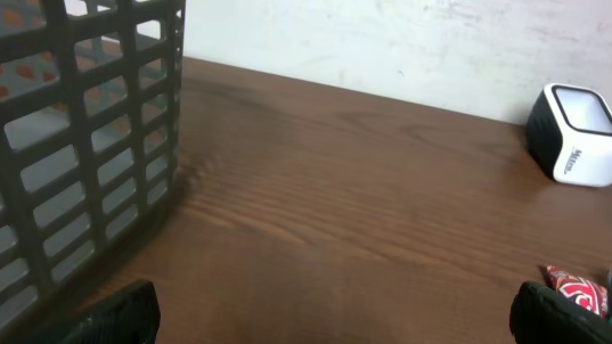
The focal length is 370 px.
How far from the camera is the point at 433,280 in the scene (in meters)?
0.297

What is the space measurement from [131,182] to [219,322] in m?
0.114

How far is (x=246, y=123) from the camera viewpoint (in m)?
0.468

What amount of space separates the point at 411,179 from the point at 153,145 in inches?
10.53

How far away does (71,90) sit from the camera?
0.174 meters

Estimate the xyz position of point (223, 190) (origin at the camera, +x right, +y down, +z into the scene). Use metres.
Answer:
(-0.077, 0.018, 0.359)

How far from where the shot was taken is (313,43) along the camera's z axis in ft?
1.877

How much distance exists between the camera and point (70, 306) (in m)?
0.249

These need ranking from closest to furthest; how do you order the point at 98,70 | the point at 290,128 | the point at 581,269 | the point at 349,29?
the point at 98,70, the point at 581,269, the point at 290,128, the point at 349,29

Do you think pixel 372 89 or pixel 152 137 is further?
pixel 372 89

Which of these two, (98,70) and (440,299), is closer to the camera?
(98,70)

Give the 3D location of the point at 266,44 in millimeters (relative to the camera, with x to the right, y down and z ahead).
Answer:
(-62, -200, 589)

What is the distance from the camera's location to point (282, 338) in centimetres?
24.5

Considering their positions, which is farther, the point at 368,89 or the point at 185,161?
the point at 368,89

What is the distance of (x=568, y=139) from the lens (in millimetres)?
414

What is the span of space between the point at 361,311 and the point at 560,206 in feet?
0.950

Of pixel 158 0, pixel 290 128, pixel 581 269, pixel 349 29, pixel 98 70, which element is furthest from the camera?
pixel 349 29

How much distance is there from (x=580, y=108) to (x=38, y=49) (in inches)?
21.28

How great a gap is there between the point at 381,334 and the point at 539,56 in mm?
474

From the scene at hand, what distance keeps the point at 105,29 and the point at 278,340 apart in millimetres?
203

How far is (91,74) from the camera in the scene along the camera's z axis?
0.596 ft

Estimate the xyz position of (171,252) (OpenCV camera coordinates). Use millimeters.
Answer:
(-103, 62, 293)

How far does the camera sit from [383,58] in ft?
1.839
